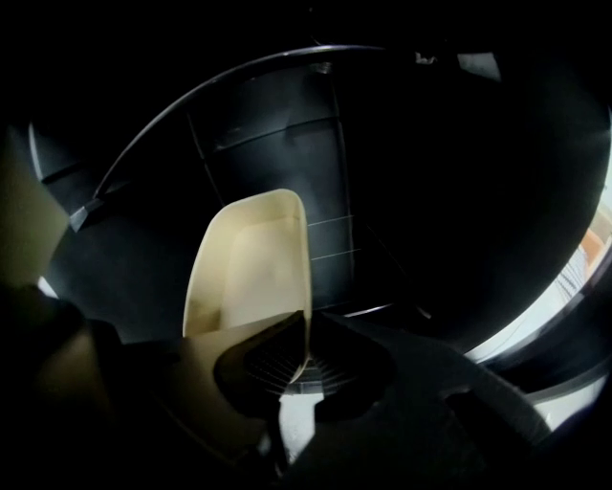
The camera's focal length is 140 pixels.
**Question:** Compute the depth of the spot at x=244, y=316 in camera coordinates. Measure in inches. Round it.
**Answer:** It's about 6 inches away.

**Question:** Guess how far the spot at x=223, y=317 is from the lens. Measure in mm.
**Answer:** Maybe 152 millimetres.

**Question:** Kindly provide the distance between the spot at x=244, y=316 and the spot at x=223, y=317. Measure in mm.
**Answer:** Around 33 millimetres, point to point.

